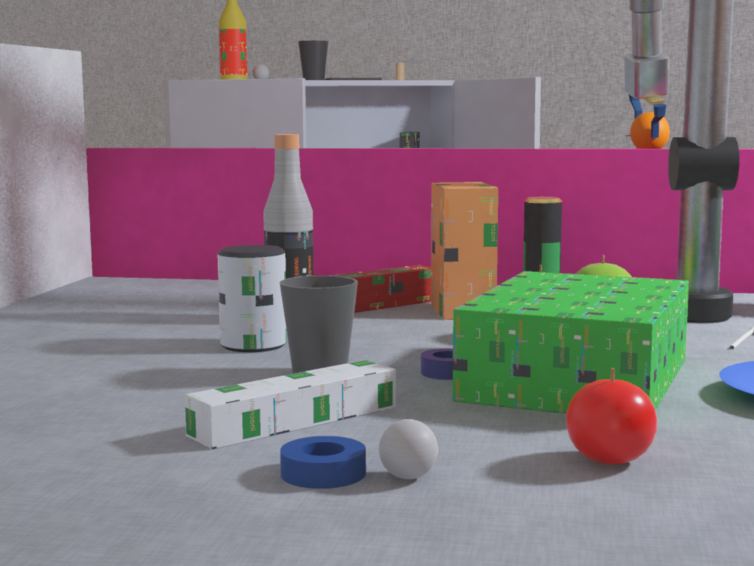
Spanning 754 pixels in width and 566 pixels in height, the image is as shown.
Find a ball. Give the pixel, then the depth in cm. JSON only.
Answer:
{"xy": [408, 449], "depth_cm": 75.7}

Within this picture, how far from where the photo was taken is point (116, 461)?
0.82 metres

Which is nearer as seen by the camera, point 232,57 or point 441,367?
point 441,367

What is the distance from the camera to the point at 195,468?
80.5cm

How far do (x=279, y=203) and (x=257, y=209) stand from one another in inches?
15.67

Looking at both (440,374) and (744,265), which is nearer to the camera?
(440,374)

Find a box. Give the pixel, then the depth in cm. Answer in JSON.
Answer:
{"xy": [288, 403], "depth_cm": 88.7}

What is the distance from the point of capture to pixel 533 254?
1519 millimetres

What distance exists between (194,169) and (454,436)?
943 mm

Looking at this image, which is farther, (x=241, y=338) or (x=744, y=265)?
(x=744, y=265)

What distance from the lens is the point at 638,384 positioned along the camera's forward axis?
0.91 meters

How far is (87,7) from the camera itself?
203.58 inches

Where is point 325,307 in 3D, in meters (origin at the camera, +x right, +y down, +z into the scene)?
(-0.049, 0.024, 1.034)

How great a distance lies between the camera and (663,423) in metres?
0.91

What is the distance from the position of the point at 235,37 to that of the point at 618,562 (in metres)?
2.23

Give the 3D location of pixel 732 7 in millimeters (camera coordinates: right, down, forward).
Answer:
(421, -326, 1276)

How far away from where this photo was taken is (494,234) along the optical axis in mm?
1337

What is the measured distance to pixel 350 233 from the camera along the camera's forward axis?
65.70 inches

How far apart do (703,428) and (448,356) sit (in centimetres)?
28.7
